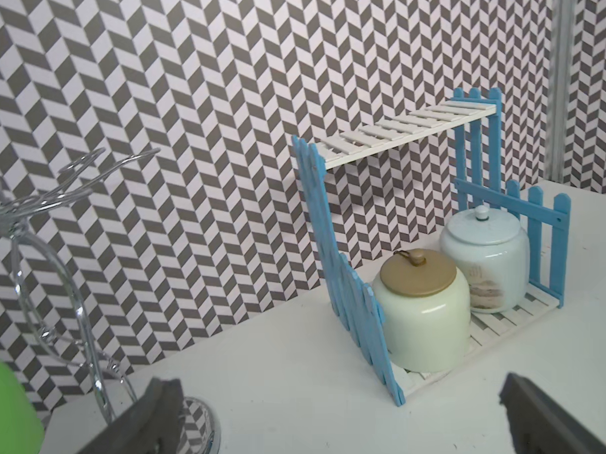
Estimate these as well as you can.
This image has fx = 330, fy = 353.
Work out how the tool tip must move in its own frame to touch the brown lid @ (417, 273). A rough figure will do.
Move the gripper 0.12 m right, 0.18 m down and 0.28 m forward.
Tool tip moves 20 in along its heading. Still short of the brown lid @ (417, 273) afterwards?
no
